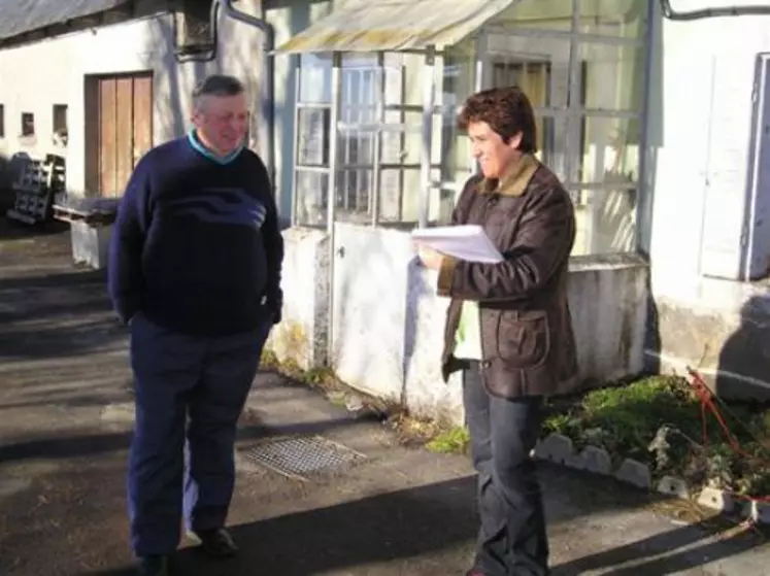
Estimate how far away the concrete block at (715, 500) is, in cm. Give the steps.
Edges: (698, 493), (734, 505)
Actual size ≈ 17.3 cm
Size in the image = √((734 − 698)² + (505 − 493)²) = 38 px
Focal length ≈ 1010 px
Distance from the camera = focal length × actual size ÷ size in the image = 1010 × 17.3 ÷ 38 = 459.8 cm
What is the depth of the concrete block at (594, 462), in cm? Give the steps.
Edges: (572, 457), (612, 466)
Actual size ≈ 20.7 cm
Size in the image = √((612 − 572)² + (466 − 457)²) = 41 px
Distance from the camera = focal length × actual size ÷ size in the image = 1010 × 20.7 ÷ 41 = 509.9 cm
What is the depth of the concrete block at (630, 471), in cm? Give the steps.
Edges: (614, 472), (651, 486)
Actual size ≈ 19.5 cm
Size in the image = √((651 − 614)² + (486 − 472)²) = 40 px
Distance from the camera = focal length × actual size ÷ size in the image = 1010 × 19.5 ÷ 40 = 492.4 cm
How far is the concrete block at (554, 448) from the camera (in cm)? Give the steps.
Edges: (537, 443), (574, 452)
Actual size ≈ 19.7 cm
Size in the image = √((574 − 537)² + (452 − 443)²) = 38 px
Distance from the camera = focal length × actual size ÷ size in the image = 1010 × 19.7 ÷ 38 = 523.6 cm
